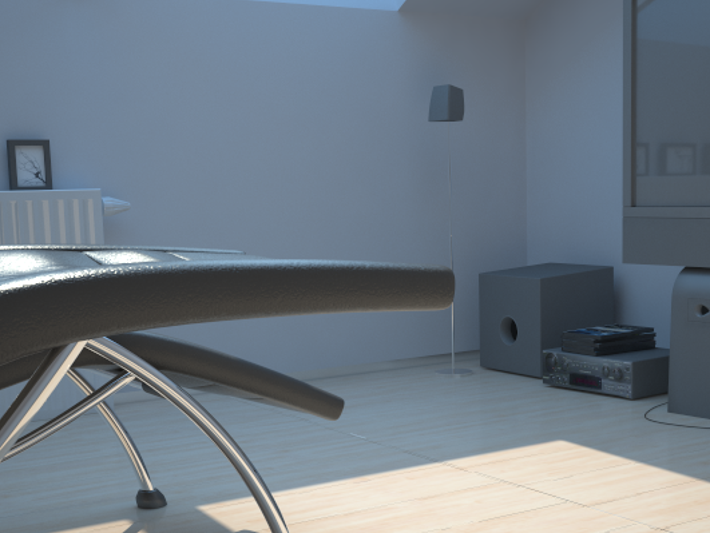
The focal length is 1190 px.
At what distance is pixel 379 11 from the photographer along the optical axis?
4.98 meters

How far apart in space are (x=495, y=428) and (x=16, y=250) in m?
2.38

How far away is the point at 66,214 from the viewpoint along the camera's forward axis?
4195mm

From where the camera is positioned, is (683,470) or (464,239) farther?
(464,239)

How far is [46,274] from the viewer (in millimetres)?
1129

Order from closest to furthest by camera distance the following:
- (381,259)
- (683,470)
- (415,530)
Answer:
(415,530) → (683,470) → (381,259)

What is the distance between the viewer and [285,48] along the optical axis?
476cm

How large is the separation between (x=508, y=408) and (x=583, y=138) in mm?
1490

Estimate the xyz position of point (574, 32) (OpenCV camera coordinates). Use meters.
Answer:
(0.94, -0.99, 5.11)

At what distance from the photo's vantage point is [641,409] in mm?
4024

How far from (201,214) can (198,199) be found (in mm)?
57

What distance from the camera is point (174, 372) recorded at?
224 centimetres

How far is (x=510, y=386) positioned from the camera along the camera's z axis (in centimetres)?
456

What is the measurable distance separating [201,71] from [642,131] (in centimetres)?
167

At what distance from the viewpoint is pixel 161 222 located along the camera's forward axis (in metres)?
4.51

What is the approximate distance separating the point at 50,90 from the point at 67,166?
27 cm

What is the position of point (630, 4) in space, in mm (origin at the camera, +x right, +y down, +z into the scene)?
(934, -885, 4059)

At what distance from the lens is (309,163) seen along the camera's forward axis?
190 inches

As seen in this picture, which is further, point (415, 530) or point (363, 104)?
point (363, 104)

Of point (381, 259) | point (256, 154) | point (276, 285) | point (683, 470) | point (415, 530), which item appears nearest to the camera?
point (276, 285)

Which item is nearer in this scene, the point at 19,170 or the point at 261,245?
the point at 19,170

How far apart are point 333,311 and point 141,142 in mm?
3290

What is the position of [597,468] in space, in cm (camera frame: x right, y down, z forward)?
(67, 56, 321)
